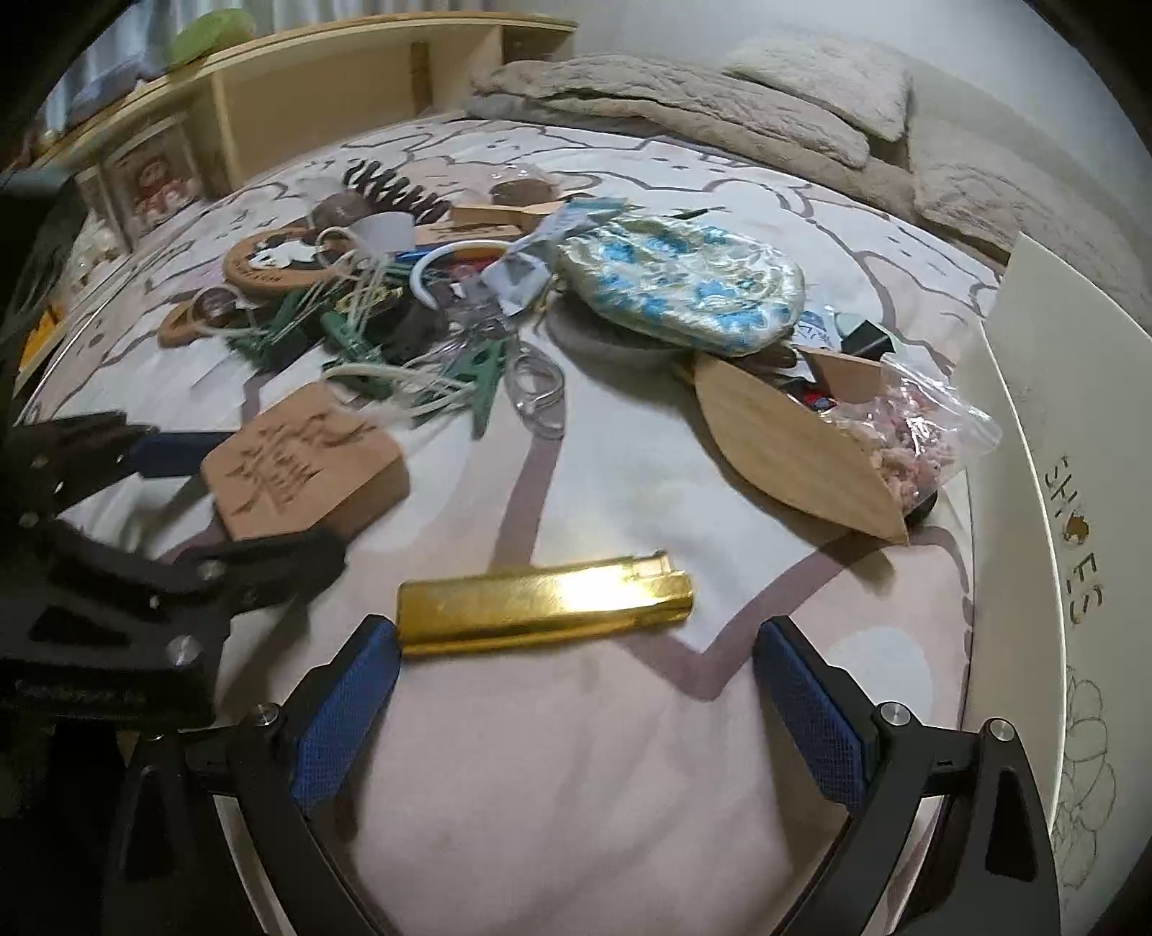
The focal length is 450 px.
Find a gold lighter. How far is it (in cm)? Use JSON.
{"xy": [505, 609], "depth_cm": 11.1}
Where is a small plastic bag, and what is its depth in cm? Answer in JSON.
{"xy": [918, 433], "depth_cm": 12.6}
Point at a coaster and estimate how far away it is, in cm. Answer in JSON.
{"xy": [306, 463], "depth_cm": 12.9}
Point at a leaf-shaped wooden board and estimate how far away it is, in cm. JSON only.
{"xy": [777, 443], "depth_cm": 13.7}
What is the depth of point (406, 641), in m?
0.105
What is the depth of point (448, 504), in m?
0.141
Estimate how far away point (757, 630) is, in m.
0.114
